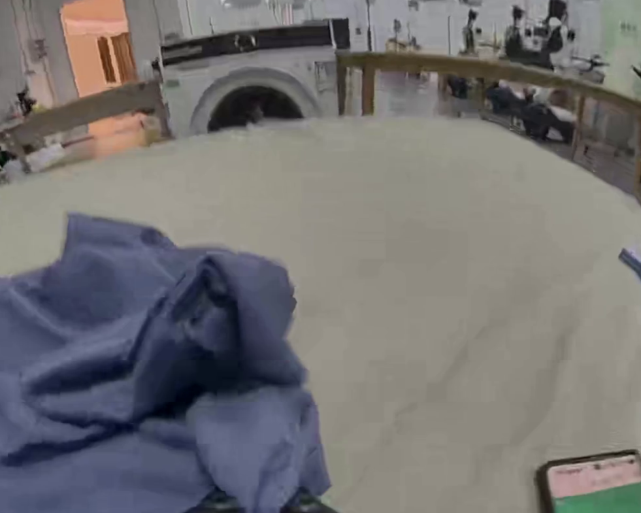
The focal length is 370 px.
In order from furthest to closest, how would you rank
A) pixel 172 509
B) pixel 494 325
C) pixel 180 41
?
pixel 180 41 → pixel 494 325 → pixel 172 509

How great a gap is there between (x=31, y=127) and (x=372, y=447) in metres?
1.67

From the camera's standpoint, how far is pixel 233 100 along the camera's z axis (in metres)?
1.23

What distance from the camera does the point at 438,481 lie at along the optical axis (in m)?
0.16

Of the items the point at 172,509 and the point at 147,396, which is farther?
the point at 147,396

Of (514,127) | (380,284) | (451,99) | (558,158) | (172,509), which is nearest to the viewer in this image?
(172,509)

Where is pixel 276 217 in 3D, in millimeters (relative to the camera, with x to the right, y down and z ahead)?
(-47, -42, 403)

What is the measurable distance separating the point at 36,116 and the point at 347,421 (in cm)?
158.7

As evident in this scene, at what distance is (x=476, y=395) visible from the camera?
202mm

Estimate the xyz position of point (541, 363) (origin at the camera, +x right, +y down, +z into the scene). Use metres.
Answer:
(0.154, 0.065, 0.222)

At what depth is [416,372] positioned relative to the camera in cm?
21.8

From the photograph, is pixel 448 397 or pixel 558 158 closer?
pixel 448 397

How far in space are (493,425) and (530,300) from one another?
0.437 feet

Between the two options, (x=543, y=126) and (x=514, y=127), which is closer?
(x=543, y=126)

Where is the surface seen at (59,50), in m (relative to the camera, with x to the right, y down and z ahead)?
(-4.084, -3.694, 4.608)

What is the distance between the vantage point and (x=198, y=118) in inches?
48.40

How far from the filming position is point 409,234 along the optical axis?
0.36m

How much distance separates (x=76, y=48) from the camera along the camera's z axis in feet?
16.25

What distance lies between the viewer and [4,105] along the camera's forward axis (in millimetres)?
4135

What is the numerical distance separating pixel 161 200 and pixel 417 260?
1.135ft

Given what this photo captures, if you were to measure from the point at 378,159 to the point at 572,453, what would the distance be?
0.49 metres

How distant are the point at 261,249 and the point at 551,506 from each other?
0.980 feet

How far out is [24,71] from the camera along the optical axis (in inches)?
159.78
